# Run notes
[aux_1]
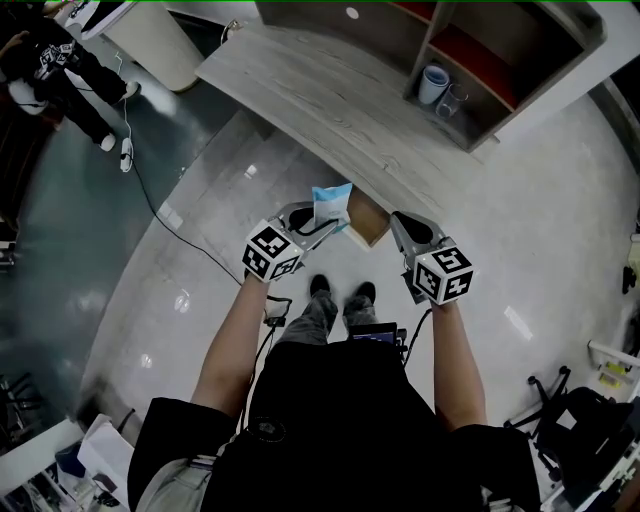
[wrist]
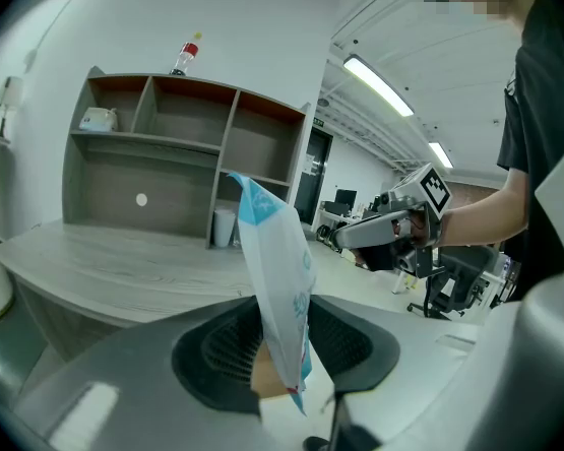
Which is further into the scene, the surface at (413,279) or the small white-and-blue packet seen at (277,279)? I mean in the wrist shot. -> The surface at (413,279)
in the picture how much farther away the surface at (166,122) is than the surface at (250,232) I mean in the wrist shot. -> Approx. 13.9 in
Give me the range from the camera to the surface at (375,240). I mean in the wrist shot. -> Approx. 6.9 in
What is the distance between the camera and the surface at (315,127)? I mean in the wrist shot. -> Approx. 128.5 in
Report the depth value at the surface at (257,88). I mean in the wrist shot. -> Approx. 19.7 in
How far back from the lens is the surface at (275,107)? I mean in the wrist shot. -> Approx. 18.6 in
